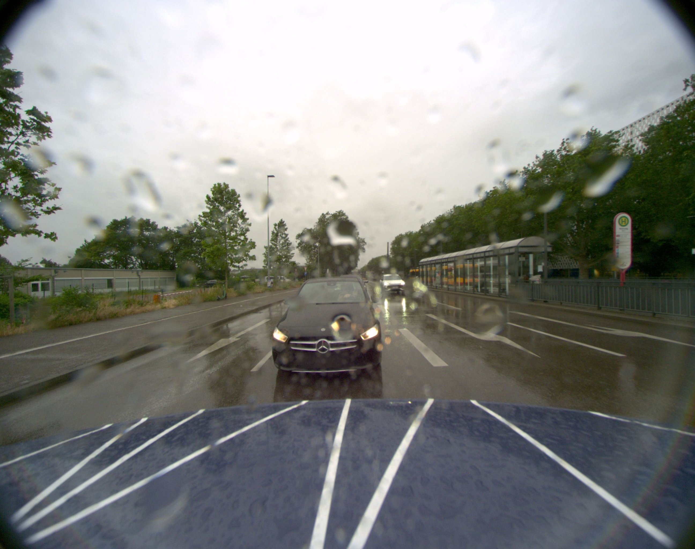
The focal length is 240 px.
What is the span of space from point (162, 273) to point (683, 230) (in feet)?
262

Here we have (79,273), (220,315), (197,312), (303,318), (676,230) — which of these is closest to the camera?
(303,318)

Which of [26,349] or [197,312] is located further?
[197,312]

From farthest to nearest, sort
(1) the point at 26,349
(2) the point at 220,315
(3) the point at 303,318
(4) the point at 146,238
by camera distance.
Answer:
(4) the point at 146,238 → (2) the point at 220,315 → (1) the point at 26,349 → (3) the point at 303,318

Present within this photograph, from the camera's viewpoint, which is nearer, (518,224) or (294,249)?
(294,249)

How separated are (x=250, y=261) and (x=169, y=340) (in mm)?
14439

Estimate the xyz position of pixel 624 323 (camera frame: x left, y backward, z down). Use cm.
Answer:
(-774, -685, 130)

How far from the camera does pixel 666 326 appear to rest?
20.7 ft

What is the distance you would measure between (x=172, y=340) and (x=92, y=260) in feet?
245

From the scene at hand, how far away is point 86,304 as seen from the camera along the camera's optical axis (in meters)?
10.3

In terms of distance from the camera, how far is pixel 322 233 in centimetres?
5613

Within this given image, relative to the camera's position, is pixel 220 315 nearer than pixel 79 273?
Yes

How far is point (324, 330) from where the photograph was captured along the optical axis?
3.68 meters

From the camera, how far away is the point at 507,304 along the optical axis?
11921mm

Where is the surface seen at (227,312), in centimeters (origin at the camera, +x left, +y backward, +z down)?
(561, -1126, 164)

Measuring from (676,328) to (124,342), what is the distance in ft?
45.5

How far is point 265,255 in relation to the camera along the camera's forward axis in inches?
1209

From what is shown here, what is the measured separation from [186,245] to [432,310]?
61.7 m

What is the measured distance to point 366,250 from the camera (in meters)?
63.6

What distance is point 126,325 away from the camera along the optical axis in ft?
27.4

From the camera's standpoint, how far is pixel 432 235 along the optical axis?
66.1 m

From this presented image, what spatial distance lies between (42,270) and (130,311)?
37.3 meters

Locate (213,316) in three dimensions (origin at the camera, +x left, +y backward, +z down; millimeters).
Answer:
(5711, -10326, 1660)
